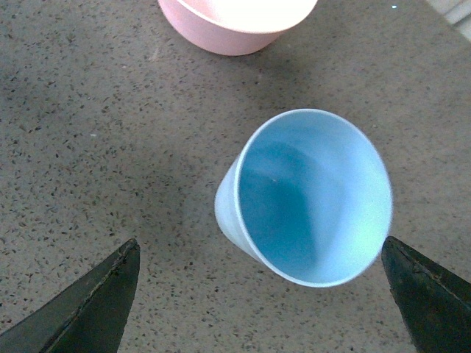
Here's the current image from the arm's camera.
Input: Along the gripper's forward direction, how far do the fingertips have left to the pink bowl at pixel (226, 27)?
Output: 11.4 cm.
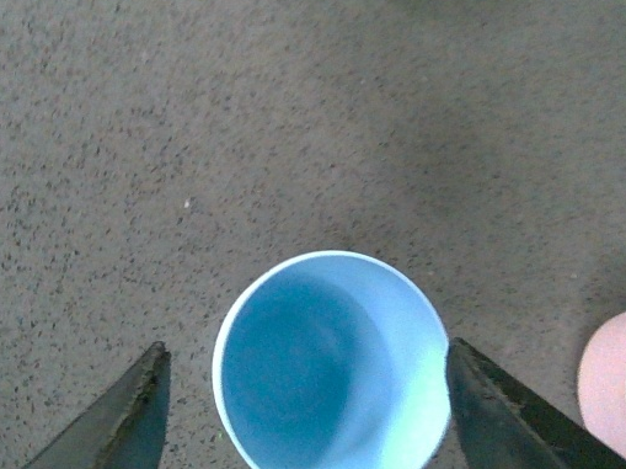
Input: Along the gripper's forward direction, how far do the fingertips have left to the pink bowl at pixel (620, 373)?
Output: 9.9 cm.
